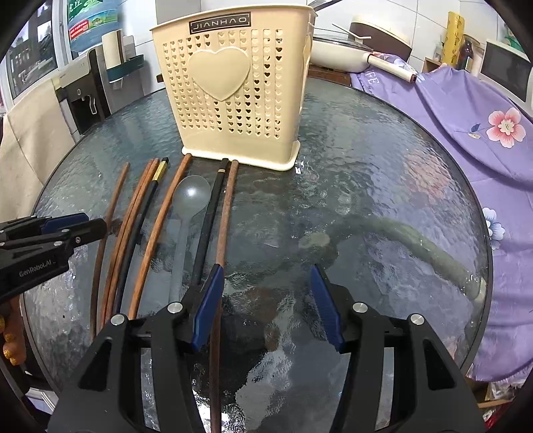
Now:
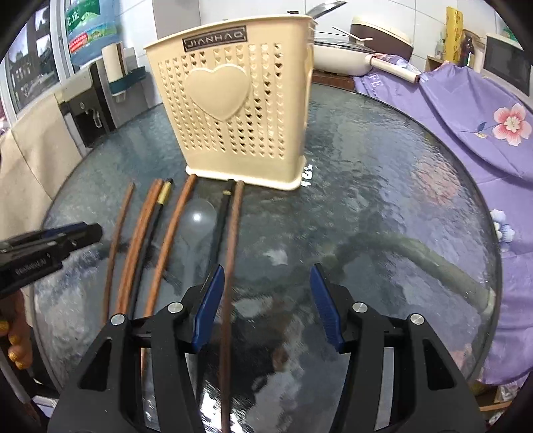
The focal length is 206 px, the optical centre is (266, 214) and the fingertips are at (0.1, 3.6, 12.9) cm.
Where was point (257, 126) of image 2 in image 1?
[255, 107]
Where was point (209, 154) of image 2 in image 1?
[206, 134]
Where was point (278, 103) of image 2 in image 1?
[276, 85]
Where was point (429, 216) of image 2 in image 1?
[420, 203]
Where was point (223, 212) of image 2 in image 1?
[217, 189]
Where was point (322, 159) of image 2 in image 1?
[316, 145]
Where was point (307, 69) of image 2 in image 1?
[305, 56]
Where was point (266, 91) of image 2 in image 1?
[265, 73]
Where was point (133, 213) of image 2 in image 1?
[127, 190]
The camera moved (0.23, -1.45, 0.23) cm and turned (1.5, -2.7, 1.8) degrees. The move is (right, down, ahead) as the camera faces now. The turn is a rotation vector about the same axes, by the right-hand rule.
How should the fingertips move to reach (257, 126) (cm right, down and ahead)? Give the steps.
Match in image 1: (255, 107)
Lens distortion: too large to triangulate
Depth by eye ≈ 15.6 cm
Right of the camera ≈ -0.7 cm
Down from the camera ≈ -7.2 cm
From the fingertips = (right, down, depth) - fingertips = (-0.7, -7.2, 15.6) - (0.1, 3.6, 12.9) = (-0.8, -10.8, 2.7) cm
Between the fingers? no
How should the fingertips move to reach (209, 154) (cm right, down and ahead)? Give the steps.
Match in image 1: (206, 134)
Lens distortion: too large to triangulate
Depth by eye ≈ 19.7 cm
Right of the camera ≈ -5.8 cm
Down from the camera ≈ -6.1 cm
From the fingertips = (right, down, depth) - fingertips = (-5.8, -6.1, 19.7) - (0.1, 3.6, 12.9) = (-5.9, -9.7, 6.8) cm
Between the fingers? no
